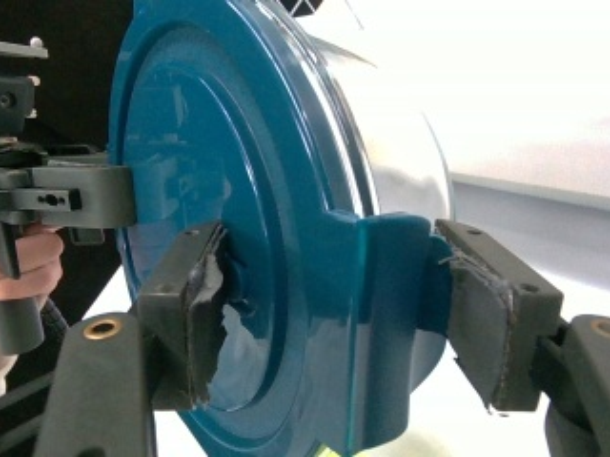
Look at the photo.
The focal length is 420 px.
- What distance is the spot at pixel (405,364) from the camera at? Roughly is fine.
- The depth is 0.08 metres.
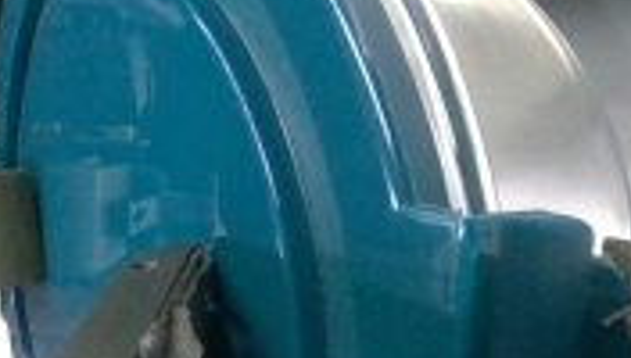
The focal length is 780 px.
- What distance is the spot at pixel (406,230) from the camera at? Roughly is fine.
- The depth is 0.07 metres.
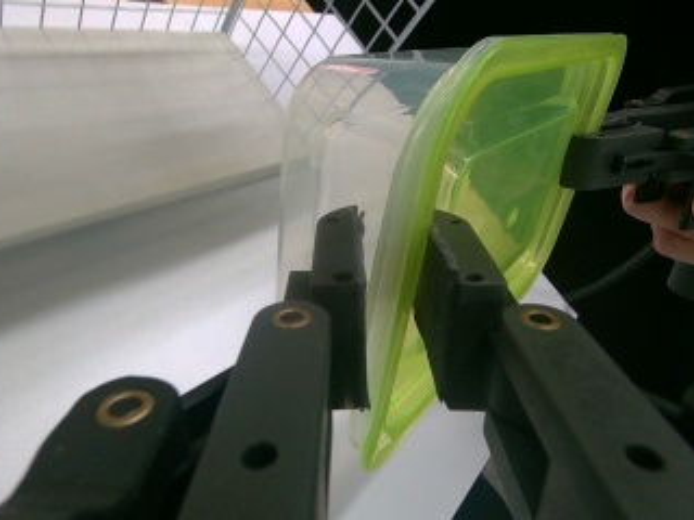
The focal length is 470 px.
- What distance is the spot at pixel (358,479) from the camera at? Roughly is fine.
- The depth is 0.30 metres.
